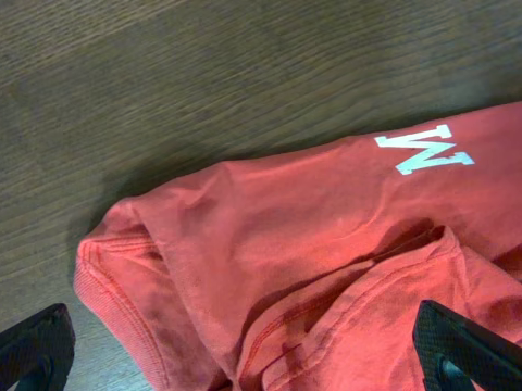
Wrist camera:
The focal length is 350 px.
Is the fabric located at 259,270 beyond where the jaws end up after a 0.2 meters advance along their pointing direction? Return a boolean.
false
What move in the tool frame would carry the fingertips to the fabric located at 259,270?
right 0.008 meters / down 0.058 meters / forward 0.095 meters
